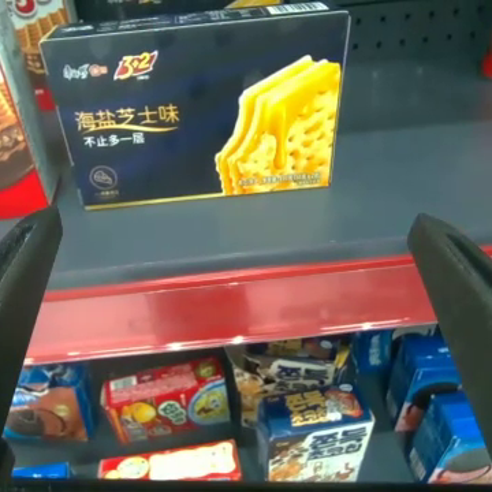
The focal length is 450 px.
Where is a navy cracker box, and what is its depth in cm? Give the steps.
Position in the image: (197, 93)
Opposite edges: (60, 118), (339, 92)
Size in the image = sqrt((339 - 60)^2 + (118 - 92)^2) = 280 px
Real size: about 15.9 cm
Depth = focal length * real size / size in the image = 450 * 15.9 / 280 = 25.6 cm
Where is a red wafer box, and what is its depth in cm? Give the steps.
Position in the image: (207, 462)
Opposite edges: (103, 460), (237, 460)
Size in the image = 237 - 103 = 134 px
Real size: about 15.3 cm
Depth = focal length * real size / size in the image = 450 * 15.3 / 134 = 51.4 cm
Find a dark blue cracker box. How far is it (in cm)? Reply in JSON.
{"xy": [450, 459], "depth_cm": 47.0}
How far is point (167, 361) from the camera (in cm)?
59.4
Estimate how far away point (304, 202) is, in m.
0.277
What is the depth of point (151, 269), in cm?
24.2
